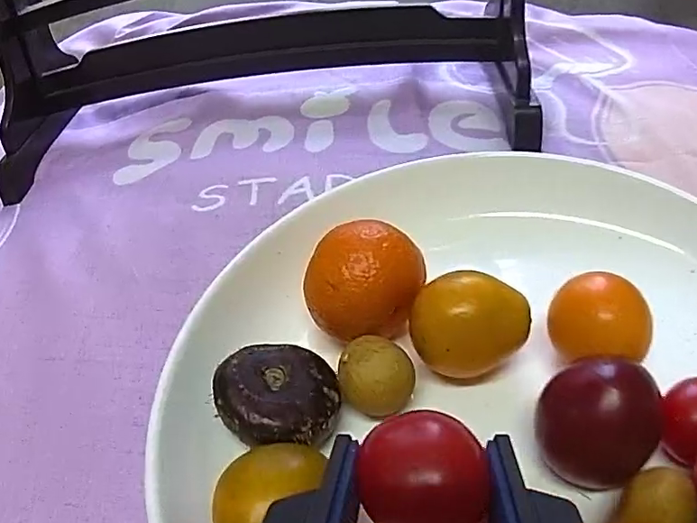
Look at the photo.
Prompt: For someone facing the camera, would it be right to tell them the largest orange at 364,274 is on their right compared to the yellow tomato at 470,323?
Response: Yes.

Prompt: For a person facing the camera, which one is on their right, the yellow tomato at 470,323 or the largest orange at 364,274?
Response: The largest orange.

